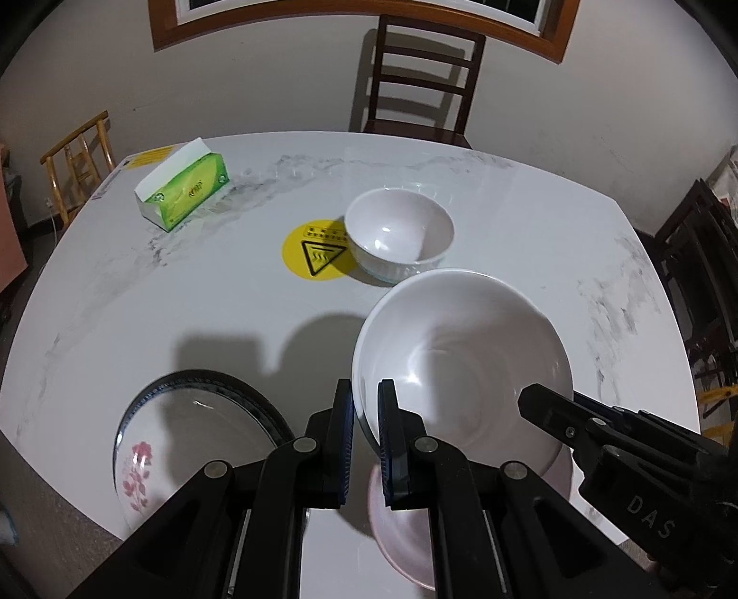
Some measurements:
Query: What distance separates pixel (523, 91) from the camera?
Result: 0.809 m
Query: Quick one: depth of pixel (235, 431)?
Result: 0.208 m
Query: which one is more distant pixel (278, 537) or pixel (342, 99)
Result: pixel (342, 99)
